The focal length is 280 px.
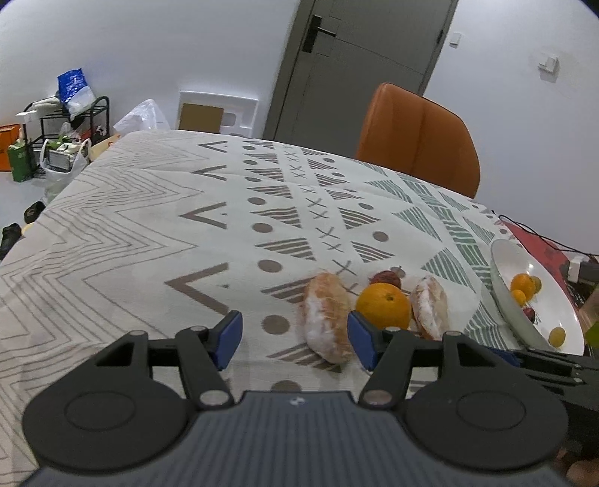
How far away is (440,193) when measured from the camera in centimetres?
47.0

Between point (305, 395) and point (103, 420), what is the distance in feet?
0.161

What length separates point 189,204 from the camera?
0.803ft

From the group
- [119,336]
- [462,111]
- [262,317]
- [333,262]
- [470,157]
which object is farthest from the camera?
[462,111]

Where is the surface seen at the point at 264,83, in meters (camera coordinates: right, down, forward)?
(-0.181, -0.925, 1.344)

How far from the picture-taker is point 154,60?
3.696 feet

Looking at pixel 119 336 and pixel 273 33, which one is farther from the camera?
pixel 273 33

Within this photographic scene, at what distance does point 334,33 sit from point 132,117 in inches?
46.05

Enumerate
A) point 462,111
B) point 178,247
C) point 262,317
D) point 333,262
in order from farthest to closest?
point 462,111 > point 333,262 > point 178,247 > point 262,317

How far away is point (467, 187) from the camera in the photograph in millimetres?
745

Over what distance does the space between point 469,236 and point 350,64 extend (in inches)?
55.10

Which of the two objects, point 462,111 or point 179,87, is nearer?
point 462,111

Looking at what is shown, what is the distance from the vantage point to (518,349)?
214 mm

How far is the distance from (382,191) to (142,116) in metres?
1.346

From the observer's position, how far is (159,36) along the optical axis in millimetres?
1038

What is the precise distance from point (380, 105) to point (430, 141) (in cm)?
23.0

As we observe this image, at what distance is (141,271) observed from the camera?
17.3cm

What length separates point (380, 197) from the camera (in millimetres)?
363

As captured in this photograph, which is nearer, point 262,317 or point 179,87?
point 262,317

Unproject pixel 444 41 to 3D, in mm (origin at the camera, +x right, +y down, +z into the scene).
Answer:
(909, -1286, 1162)

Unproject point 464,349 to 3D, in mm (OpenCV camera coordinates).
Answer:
(58, 35, 80)

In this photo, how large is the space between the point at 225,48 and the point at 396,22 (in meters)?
0.979

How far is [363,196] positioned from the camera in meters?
0.340
